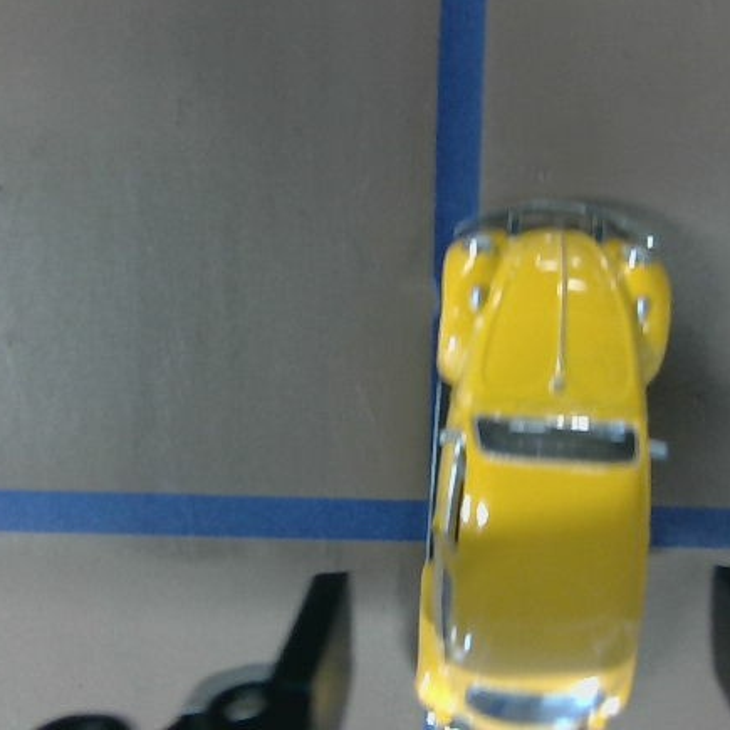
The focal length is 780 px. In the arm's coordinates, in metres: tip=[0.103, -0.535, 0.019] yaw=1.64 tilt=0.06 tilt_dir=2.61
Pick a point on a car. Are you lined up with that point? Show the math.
Car: at (547, 480)
Where the gripper would land: (528, 609)
Gap right in the picture: about 0.002 m
Gap up in the picture: about 0.032 m
Picture right, in the arm's axes = (cos(yaw), sin(yaw)) = (cos(1.64), sin(1.64)) = (-0.069, 0.998)
Picture up, in the arm's axes = (-sin(yaw), cos(yaw)) = (-0.998, -0.069)
Move = gap right * picture right + gap up * picture up = 0.002 * (-0.069, 0.998) + 0.032 * (-0.998, -0.069) = (-0.032, 0.000) m
New position = tip + move = (0.103, -0.535) + (-0.032, 0.000) = (0.071, -0.535) m
Length of the move = sqrt((-0.032)^2 + 0.000^2) = 0.032 m
Lined up (within 0.02 m)? 0.032 >= 0.02, so no
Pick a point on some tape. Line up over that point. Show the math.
Tape: at (464, 76)
Where the gripper would land: (528, 609)
Gap right in the picture: about -0.010 m
Gap up in the picture: about 0.113 m
Picture right, in the arm's axes = (cos(yaw), sin(yaw)) = (cos(1.64), sin(1.64)) = (-0.069, 0.998)
Picture up, in the arm's axes = (-sin(yaw), cos(yaw)) = (-0.998, -0.069)
Move = gap right * picture right + gap up * picture up = -0.010 * (-0.069, 0.998) + 0.113 * (-0.998, -0.069) = (-0.112, -0.018) m
New position = tip + move = (0.103, -0.535) + (-0.112, -0.018) = (-0.009, -0.553) m
Length of the move = sqrt((-0.112)^2 + (-0.018)^2) = 0.113 m
Lined up before the move (within 0.02 m)? 0.113 >= 0.02, so no
